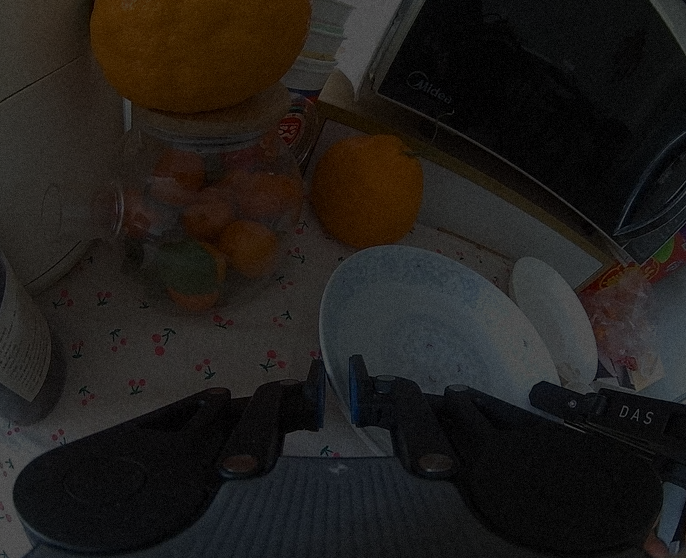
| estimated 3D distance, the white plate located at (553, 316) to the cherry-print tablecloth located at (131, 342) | 46.0 cm. |
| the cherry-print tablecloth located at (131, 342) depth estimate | 17.1 cm. |
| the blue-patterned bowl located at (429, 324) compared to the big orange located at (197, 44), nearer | The big orange. |
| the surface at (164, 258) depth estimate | 16.8 cm. |
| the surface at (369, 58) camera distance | 22.6 cm. |
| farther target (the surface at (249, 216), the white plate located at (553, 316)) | The white plate located at (553, 316). |
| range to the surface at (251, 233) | 19.8 cm. |
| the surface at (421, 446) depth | 6.5 cm. |
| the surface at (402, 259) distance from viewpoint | 22.6 cm. |
